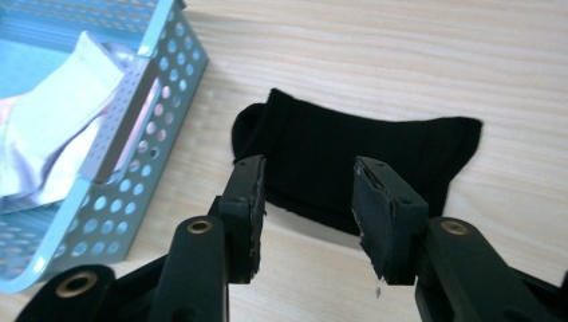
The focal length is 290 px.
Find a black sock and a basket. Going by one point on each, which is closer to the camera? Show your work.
Black sock: at (310, 138), depth ~ 23.0 cm
Basket: at (40, 34), depth ~ 30.8 cm
Comparison: 23.0 < 30.8
Answer: black sock
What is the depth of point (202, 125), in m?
0.251
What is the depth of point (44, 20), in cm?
30.6
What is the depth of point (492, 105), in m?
0.215
